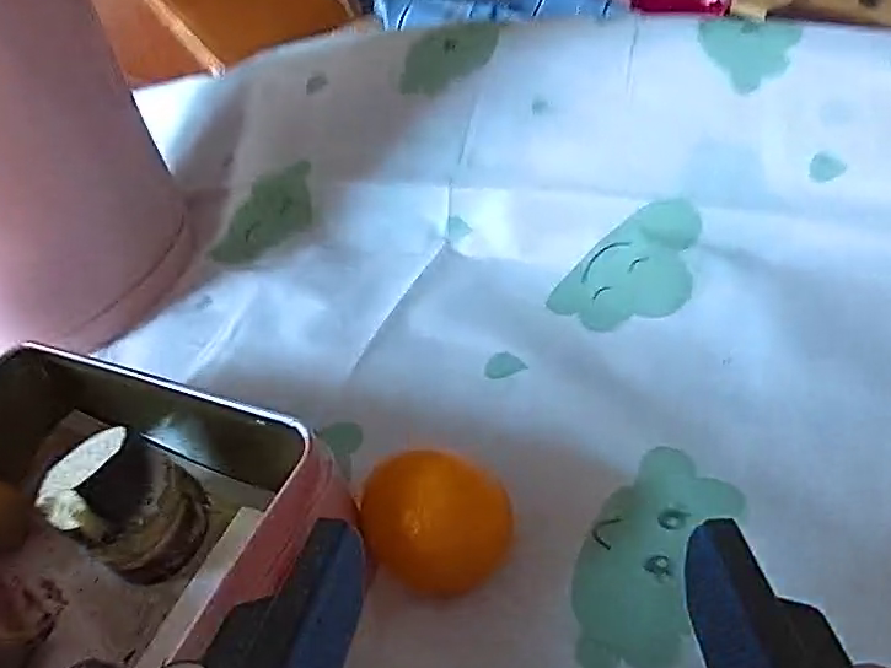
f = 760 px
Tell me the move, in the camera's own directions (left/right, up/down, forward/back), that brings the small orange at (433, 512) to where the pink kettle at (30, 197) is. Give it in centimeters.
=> 17.9 left, 10.0 up, 8.1 forward
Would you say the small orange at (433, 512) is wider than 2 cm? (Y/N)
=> Y
